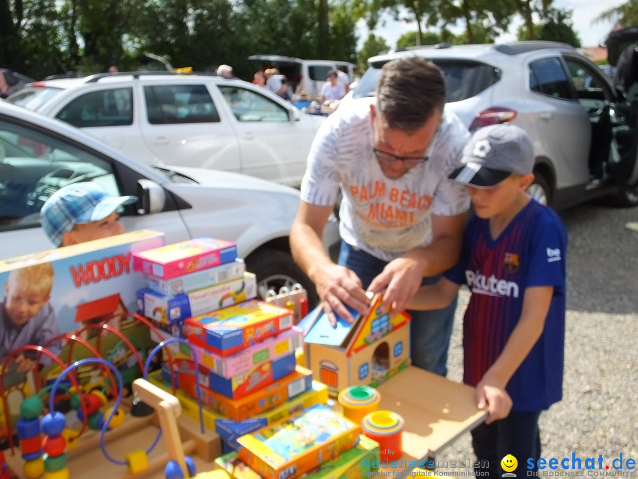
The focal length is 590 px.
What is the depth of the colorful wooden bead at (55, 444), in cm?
133.3
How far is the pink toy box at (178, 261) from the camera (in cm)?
169.1
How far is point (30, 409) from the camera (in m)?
1.394
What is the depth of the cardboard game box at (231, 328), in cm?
157.3
